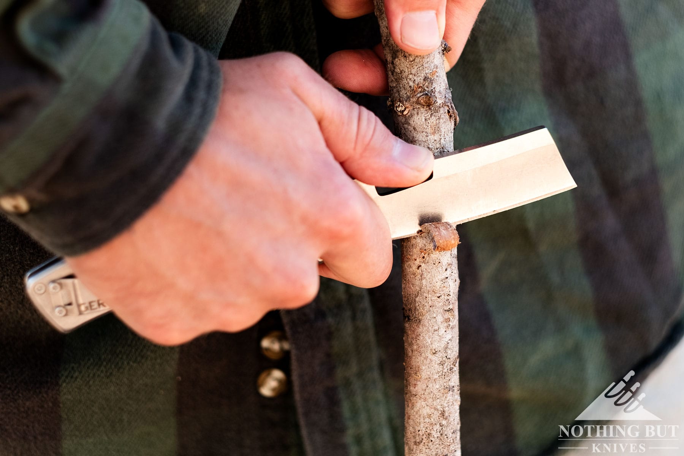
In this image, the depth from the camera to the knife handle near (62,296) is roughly 23.5 centimetres.
